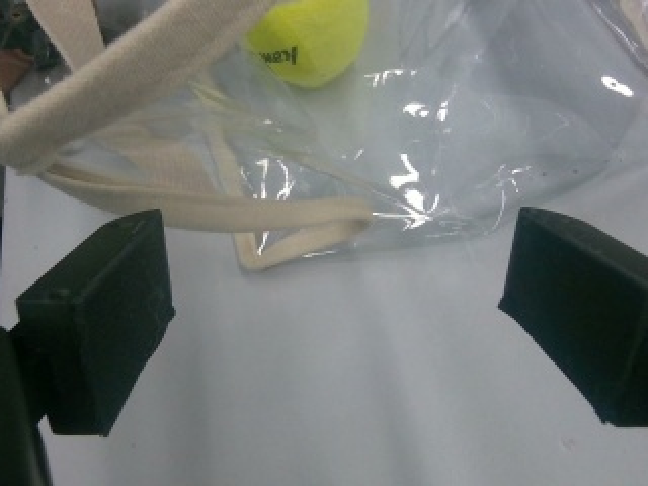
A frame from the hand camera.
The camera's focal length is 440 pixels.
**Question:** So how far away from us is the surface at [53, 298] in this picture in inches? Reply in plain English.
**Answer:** Somewhere near 2.5 inches.

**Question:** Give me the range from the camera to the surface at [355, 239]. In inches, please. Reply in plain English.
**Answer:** Around 8.7 inches.

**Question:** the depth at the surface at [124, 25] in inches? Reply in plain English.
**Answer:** Close to 11.7 inches.

